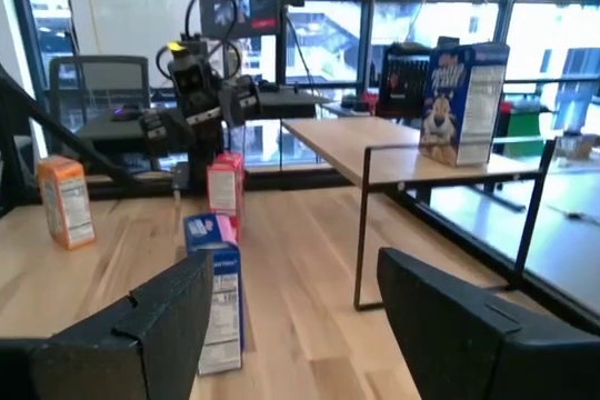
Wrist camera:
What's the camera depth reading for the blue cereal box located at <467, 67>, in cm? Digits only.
35.3

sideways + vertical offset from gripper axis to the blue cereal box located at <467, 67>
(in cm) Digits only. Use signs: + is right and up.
(18.7, 5.4)

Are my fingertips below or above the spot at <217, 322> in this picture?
above

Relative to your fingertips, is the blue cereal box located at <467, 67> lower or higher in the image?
higher

